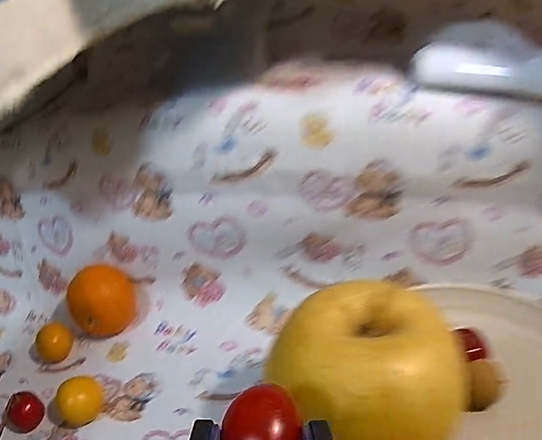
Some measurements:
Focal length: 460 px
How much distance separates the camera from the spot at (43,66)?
7.4 inches.

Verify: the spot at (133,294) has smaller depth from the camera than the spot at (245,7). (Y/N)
N

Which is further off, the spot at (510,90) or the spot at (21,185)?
That's the spot at (21,185).

